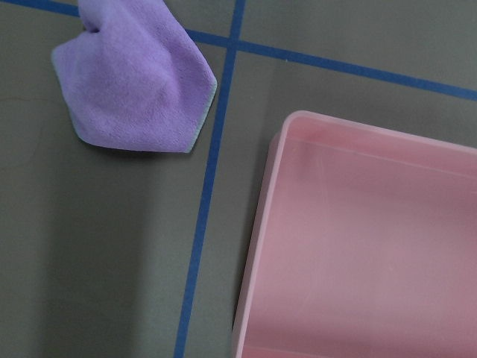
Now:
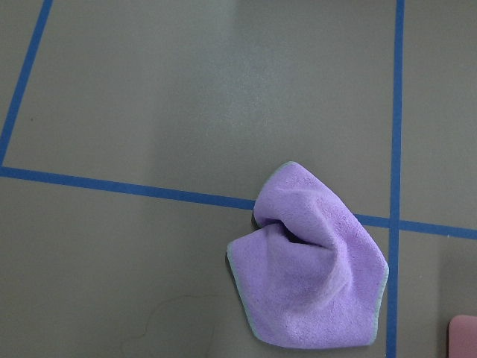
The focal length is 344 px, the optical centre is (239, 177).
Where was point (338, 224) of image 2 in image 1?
[157, 28]
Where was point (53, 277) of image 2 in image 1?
out of view
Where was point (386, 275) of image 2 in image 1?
[213, 91]
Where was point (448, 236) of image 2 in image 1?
[286, 60]
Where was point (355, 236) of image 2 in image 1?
[178, 45]
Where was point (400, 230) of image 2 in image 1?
[238, 51]
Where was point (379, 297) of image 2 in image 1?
[205, 112]
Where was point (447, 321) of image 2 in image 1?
[269, 139]
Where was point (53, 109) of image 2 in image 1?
out of view
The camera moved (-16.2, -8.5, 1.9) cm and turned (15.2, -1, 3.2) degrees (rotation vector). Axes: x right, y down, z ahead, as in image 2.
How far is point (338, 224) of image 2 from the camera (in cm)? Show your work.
In image 1: (157, 28)
Lens distortion: small
Corrected for the turn = (157, 28) rotated by (-15.2, 1, -3.2) degrees = (164, 132)
Parallax in x = 164 - 338 = -174 px
Pixels from centre = 164 - 239 = -75 px
Depth = (focal length × move right - pixels from centre × move ahead) / parallax = (344 × (-16.2) - (-75) × 1.9) / (-174) = (-5572.8 - (-142.5)) / (-174) = -5430.3 / (-174) = 31.2 cm
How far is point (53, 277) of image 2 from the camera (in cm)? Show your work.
In image 1: out of view, so can't triangulate
Depth ≈ 31.6 cm
